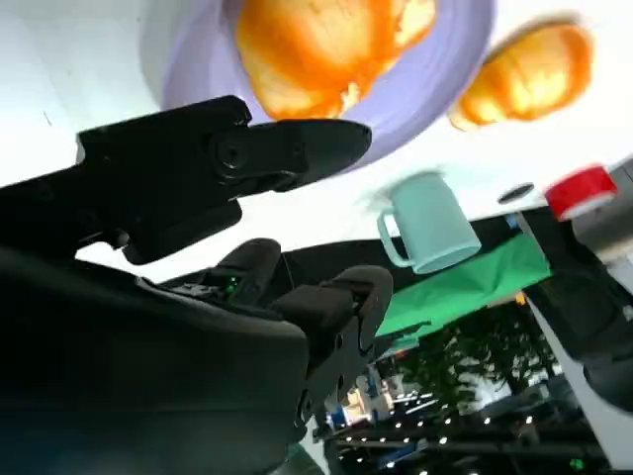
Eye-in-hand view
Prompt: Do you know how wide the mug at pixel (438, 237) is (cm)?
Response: About 9.6 cm.

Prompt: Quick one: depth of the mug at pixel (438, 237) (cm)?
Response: Roughly 42.2 cm.

